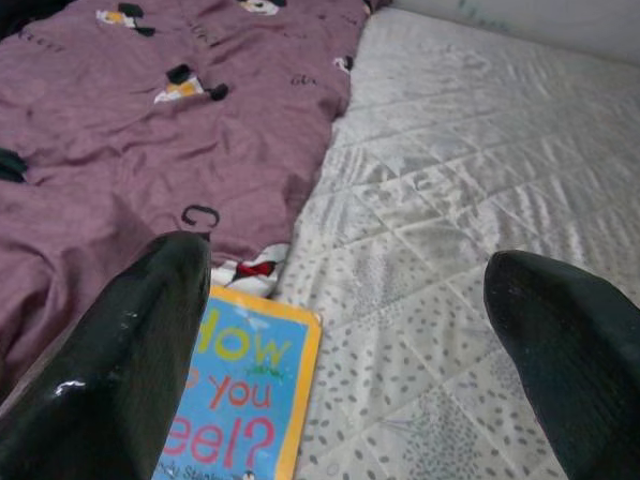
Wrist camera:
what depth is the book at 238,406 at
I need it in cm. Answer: 36.6 centimetres
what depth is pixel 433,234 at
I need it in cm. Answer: 57.7 centimetres
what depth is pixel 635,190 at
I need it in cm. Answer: 74.5 centimetres
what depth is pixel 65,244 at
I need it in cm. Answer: 35.1 centimetres
